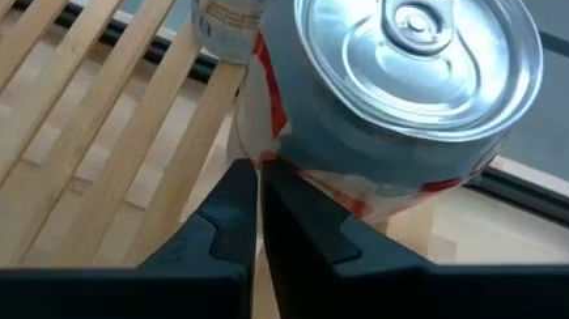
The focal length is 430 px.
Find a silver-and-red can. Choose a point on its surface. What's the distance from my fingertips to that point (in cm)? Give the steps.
Where the fingertips would meet: at (268, 180), depth ≈ 10.9 cm
Silver-and-red can: at (395, 73), depth ≈ 9.0 cm
Forward = object depth - fingertip depth = 9.0 - 10.9 = -1.9 cm
Right of the fingertips ≈ 2.5 cm
Down from the fingertips ≈ -2.6 cm
Total distance = √(forward² + right² + down²) = √((-1.9)² + 2.5² + (-2.6)²) = 4.1 cm
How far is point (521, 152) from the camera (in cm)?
134.9
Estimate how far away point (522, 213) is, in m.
0.373
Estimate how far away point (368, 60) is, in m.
0.091
